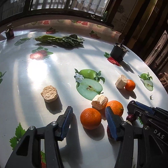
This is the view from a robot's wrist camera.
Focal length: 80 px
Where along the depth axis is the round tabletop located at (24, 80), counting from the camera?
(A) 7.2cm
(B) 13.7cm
B
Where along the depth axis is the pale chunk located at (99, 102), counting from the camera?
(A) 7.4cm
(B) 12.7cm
B
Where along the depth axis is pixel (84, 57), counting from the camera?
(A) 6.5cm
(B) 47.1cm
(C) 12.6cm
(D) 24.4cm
D
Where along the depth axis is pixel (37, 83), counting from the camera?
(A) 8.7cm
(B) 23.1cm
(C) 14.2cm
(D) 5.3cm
C
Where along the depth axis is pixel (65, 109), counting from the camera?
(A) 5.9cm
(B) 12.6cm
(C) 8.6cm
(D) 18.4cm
B
